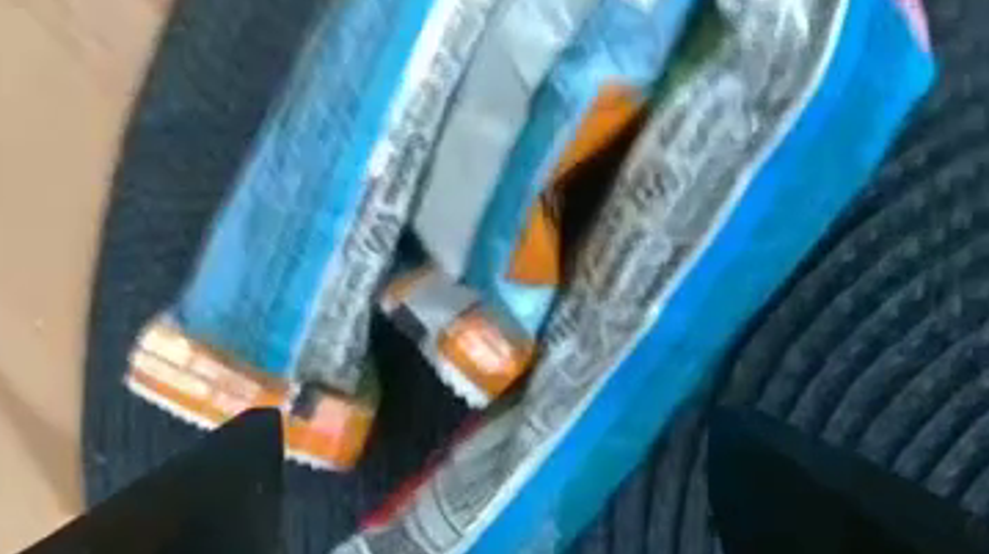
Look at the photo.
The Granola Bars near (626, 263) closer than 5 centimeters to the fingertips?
Yes.
